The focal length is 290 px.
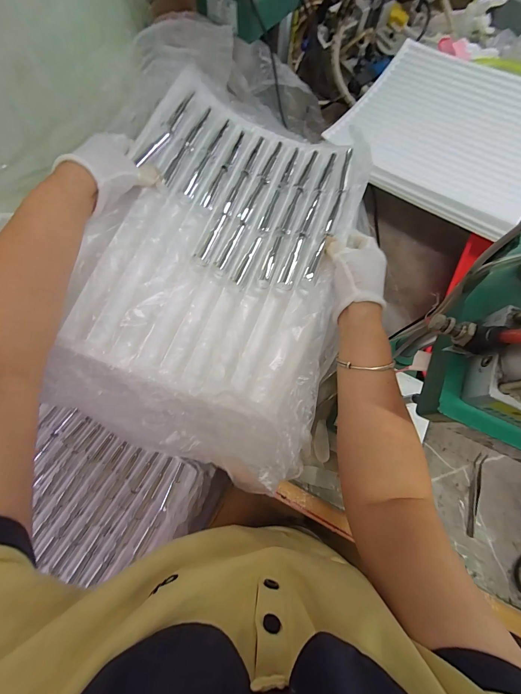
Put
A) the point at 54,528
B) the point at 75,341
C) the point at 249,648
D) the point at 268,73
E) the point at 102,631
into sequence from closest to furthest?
the point at 102,631
the point at 249,648
the point at 75,341
the point at 268,73
the point at 54,528

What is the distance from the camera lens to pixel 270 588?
0.774ft

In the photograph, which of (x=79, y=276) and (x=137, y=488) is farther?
(x=137, y=488)

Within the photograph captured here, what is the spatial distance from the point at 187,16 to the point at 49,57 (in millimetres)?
188

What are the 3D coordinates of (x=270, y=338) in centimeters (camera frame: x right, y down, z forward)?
(1.1, -1.0, 32.9)

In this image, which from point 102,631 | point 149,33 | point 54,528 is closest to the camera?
point 102,631

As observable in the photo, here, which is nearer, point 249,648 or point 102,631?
point 102,631

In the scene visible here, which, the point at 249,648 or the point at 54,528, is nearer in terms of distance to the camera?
the point at 249,648

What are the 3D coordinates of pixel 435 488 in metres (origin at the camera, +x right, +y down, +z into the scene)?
(0.267, 0.215, 0.434)

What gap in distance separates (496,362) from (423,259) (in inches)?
16.81

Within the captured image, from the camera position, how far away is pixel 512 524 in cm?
42.6

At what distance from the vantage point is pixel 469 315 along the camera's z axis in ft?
0.79

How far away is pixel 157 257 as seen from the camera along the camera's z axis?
1.197 feet

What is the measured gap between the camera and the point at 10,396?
0.22m

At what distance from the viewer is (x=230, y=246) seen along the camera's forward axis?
39.2cm

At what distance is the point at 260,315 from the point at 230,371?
0.08 m

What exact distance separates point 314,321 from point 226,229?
199 millimetres

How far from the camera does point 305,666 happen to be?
159mm

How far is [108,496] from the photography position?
1.607 feet

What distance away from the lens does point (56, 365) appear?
316 millimetres

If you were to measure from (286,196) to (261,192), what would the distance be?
38 mm

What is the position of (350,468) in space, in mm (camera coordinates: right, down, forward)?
(98, 134, 313)

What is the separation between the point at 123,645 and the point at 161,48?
0.62 meters
